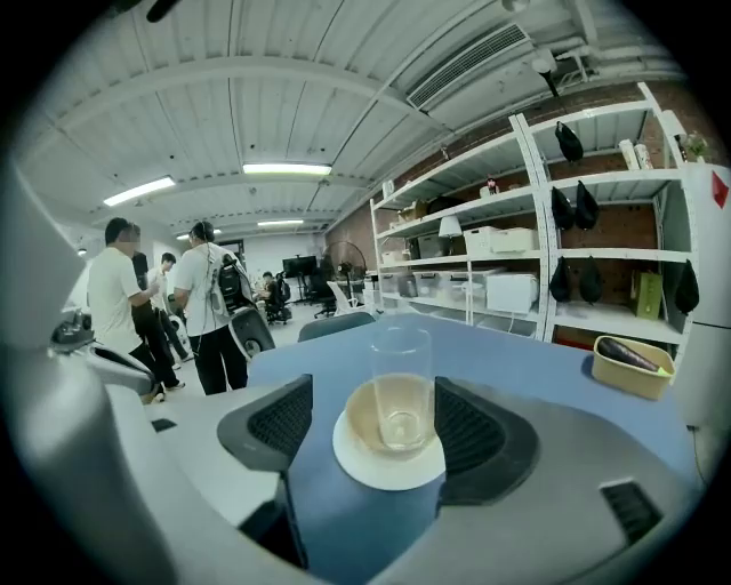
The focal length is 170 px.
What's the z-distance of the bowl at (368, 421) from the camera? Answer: about 16.4 centimeters
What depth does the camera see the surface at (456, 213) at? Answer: about 129.6 centimeters
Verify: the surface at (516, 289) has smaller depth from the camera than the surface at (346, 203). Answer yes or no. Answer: yes
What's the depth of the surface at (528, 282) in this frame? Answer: about 85.4 centimeters
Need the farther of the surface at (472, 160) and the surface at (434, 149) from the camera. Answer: the surface at (434, 149)
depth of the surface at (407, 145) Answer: about 214.8 centimeters
